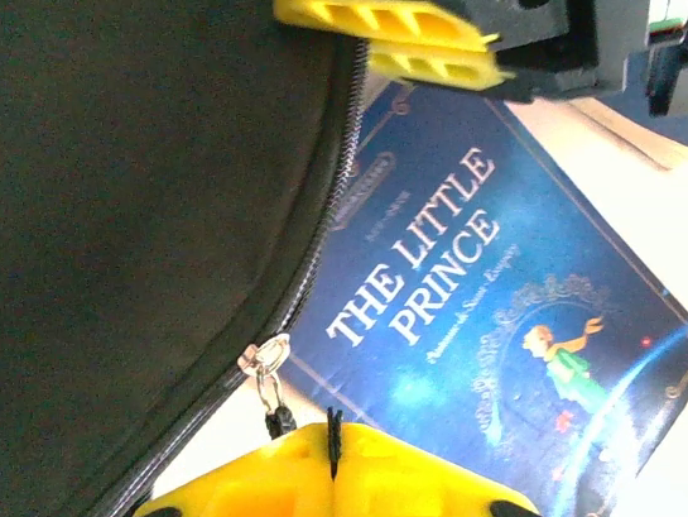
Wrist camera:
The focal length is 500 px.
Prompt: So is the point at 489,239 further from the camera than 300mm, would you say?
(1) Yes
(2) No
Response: 2

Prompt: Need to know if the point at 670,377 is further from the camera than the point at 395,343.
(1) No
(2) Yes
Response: 2

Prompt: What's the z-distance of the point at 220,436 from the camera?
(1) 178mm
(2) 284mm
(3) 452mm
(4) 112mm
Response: 1

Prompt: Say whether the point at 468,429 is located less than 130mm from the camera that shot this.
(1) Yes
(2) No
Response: 2

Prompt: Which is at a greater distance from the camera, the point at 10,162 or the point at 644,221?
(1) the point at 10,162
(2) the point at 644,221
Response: 2

